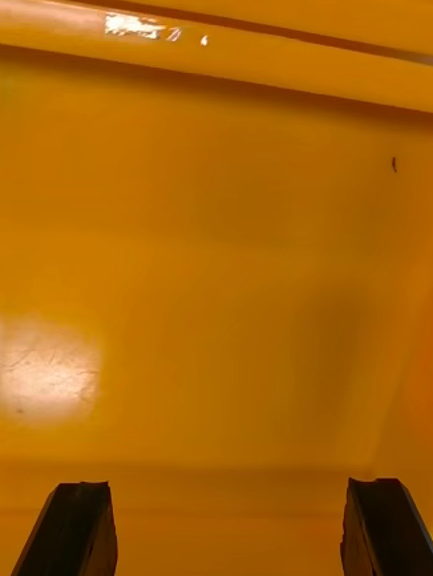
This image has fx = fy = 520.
Q: Estimate the distance from the camera to point 308,311. Report lengths in centimeters.
A: 28.2 centimeters
Q: Estimate the distance from the camera to point 20,449. Report lengths in centimeters.
A: 30.8 centimeters
Q: Estimate the distance from the camera to point 7,386. Report lengths in centimeters.
A: 28.7 centimeters
Q: Estimate the distance from the camera to point 157,275. Report lengths in centimeters.
A: 26.4 centimeters
Q: Estimate the distance from the camera to point 214,189. Report lengths in centimeters.
A: 24.6 centimeters
Q: Estimate the distance from the camera to point 136,37. Report lengths in centimeters.
A: 15.5 centimeters
